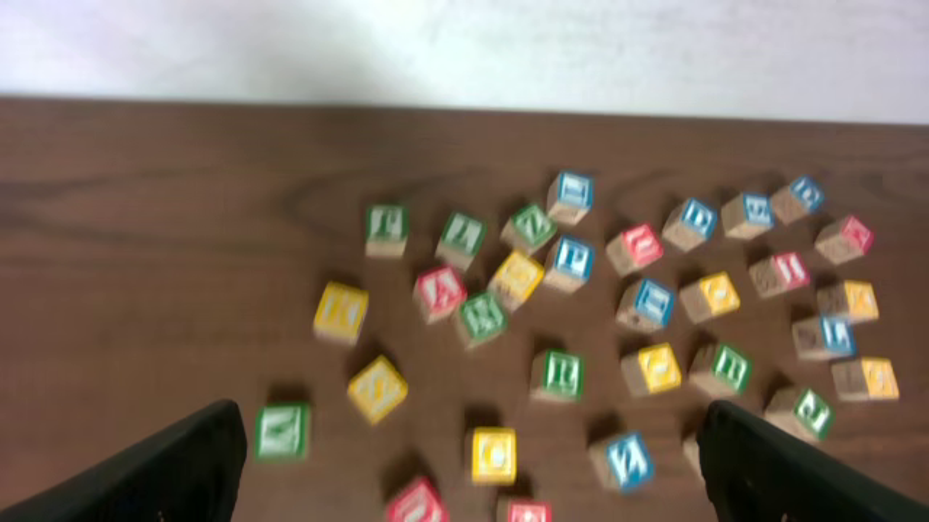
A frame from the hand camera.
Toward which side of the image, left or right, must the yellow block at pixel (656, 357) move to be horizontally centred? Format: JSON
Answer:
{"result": "left"}
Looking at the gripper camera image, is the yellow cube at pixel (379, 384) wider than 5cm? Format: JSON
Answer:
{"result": false}
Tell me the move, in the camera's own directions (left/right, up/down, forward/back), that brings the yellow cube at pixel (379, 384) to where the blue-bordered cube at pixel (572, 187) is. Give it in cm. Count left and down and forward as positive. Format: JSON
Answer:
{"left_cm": -15.0, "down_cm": -14.7, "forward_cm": 8.7}
